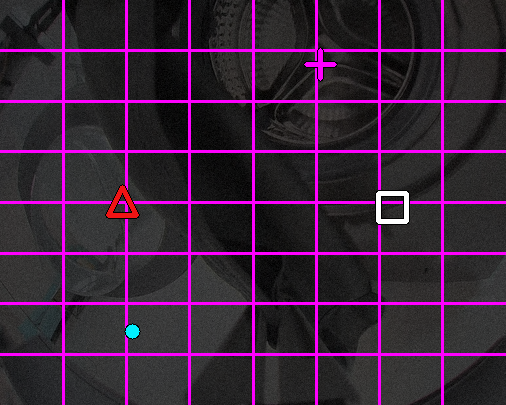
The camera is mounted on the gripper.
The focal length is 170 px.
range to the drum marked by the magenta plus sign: 0.320 m
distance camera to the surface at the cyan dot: 0.624 m
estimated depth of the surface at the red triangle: 0.203 m
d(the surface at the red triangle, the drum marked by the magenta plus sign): 0.488 m
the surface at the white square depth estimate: 0.178 m
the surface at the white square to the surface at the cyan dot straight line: 1.118 m
